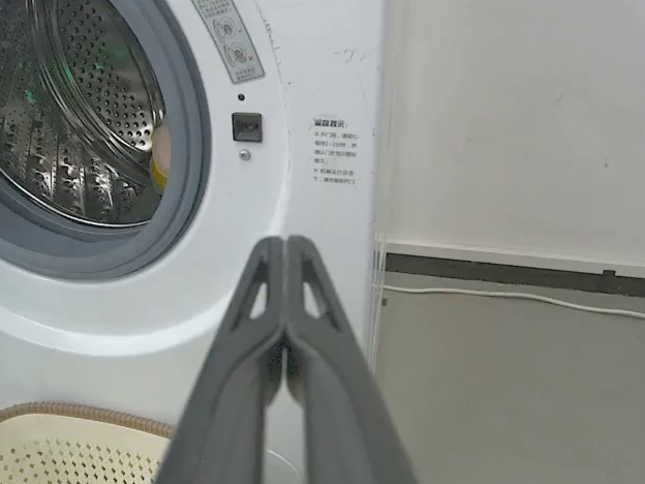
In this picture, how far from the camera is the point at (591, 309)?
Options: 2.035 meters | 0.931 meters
0.931 meters
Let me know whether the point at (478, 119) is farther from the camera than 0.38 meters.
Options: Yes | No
Yes
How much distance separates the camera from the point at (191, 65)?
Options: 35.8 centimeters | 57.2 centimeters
35.8 centimeters
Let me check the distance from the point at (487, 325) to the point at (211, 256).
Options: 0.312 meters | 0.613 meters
0.613 meters
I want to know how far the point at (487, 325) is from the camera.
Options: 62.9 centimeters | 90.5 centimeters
90.5 centimeters
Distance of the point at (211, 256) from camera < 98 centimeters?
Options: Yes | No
Yes
